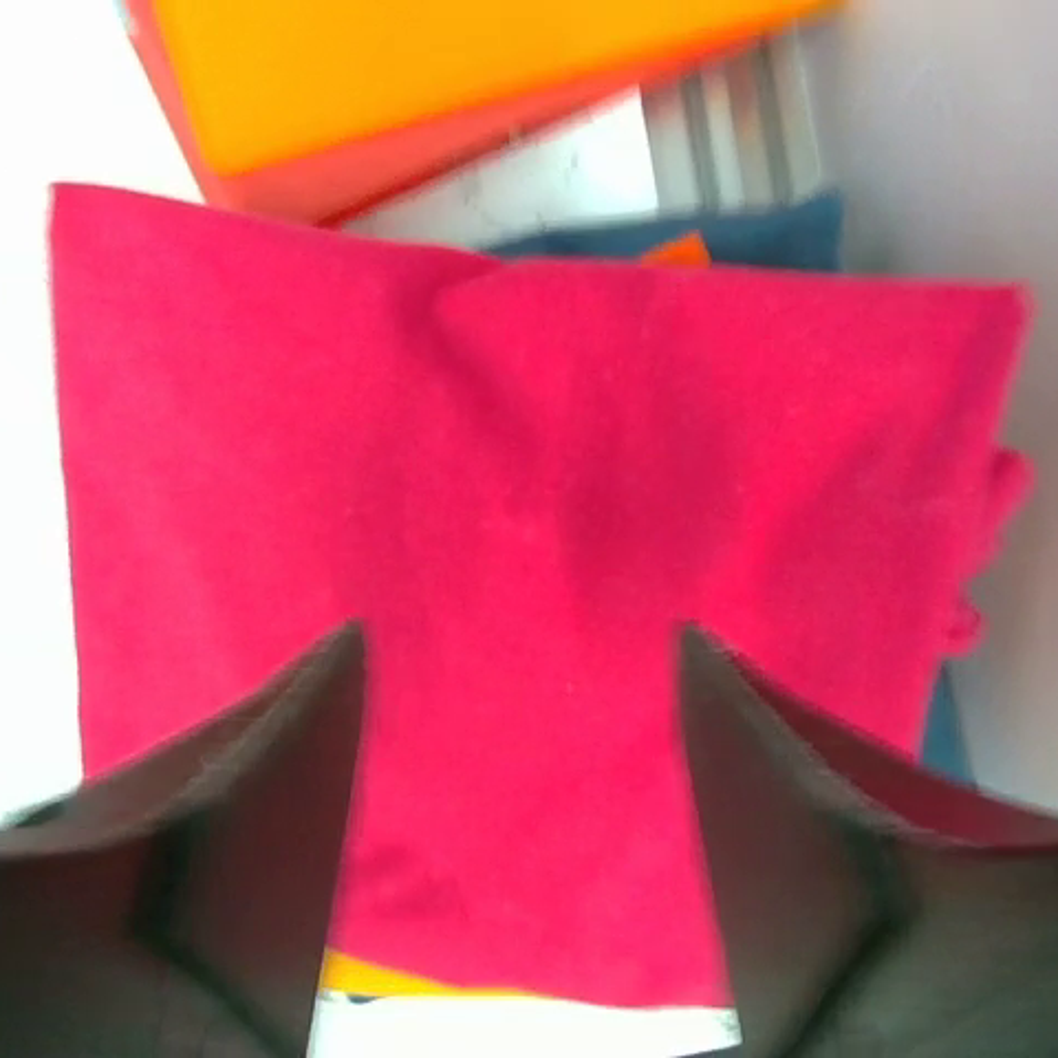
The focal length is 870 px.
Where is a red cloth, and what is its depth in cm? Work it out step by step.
Position in the image: (527, 463)
Endpoints: (73, 564), (940, 660)
Span in the image = √((940 − 73)² + (660 − 564)²) = 872 px
True span ≈ 24.6 cm
Depth = focal length × true span ÷ span in the image = 870 × 24.6 ÷ 872 = 24.5 cm
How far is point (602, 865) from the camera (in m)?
0.248
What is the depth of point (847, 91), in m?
0.320
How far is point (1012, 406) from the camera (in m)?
0.261
